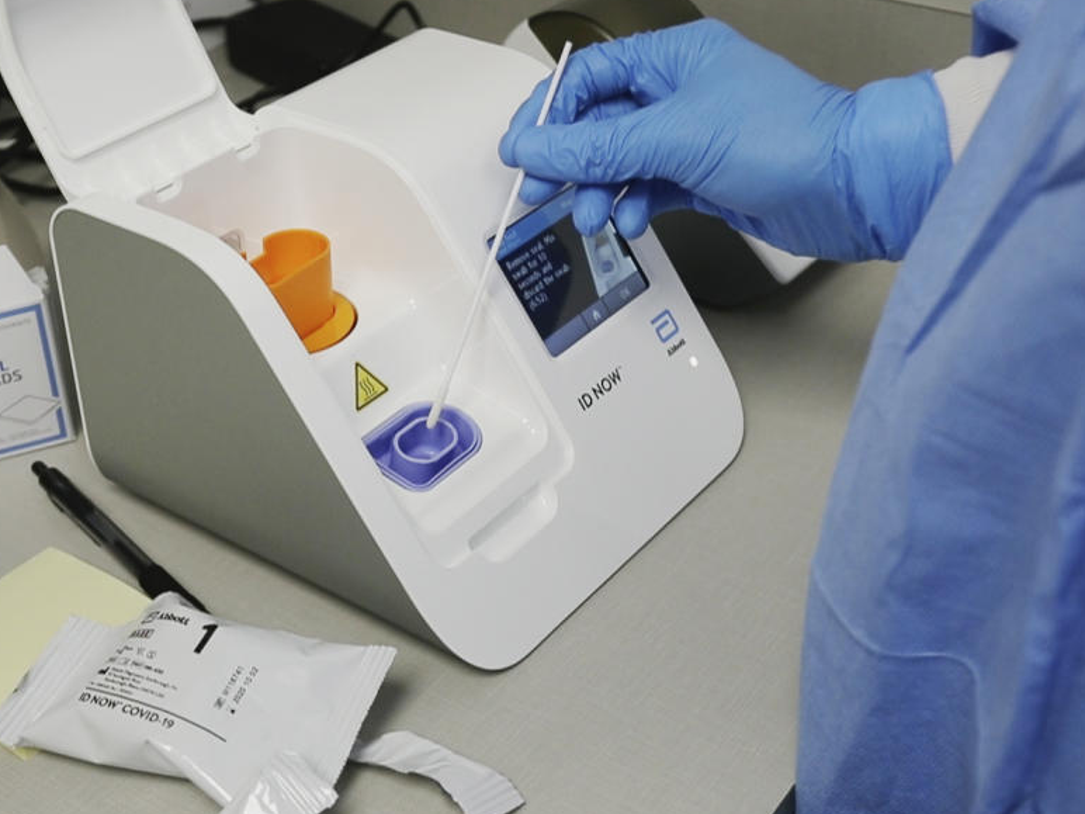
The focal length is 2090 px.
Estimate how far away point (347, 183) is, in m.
0.85
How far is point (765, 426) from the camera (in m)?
0.92
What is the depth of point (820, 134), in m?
0.83
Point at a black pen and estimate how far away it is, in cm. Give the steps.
Location: (110, 534)
Edges: (34, 466), (205, 610)
Apparent size = sqrt((205 - 34)**2 + (610 - 466)**2) = 224 px
Real size ~ 9.3 cm
Distance from the camera = focal length * real size / apparent size = 2090 * 9.3 / 224 = 86.8 cm
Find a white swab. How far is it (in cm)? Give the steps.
Location: (495, 249)
Edges: (430, 429), (568, 41)
Apparent size = sqrt((568 - 430)**2 + (429 - 41)**2) = 412 px
Real size ~ 16.3 cm
Distance from the camera = focal length * real size / apparent size = 2090 * 16.3 / 412 = 82.7 cm
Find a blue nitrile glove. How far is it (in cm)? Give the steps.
Location: (737, 142)
Edges: (513, 117), (947, 168)
Apparent size = sqrt((947 - 513)**2 + (168 - 117)**2) = 437 px
Real size ~ 17.6 cm
Distance from the camera = focal length * real size / apparent size = 2090 * 17.6 / 437 = 84.2 cm
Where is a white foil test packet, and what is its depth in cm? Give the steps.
Location: (194, 698)
Edges: (6, 700), (374, 698)
Apparent size = sqrt((374 - 6)**2 + (700 - 698)**2) = 368 px
Real size ~ 13.5 cm
Distance from the camera = focal length * real size / apparent size = 2090 * 13.5 / 368 = 76.7 cm
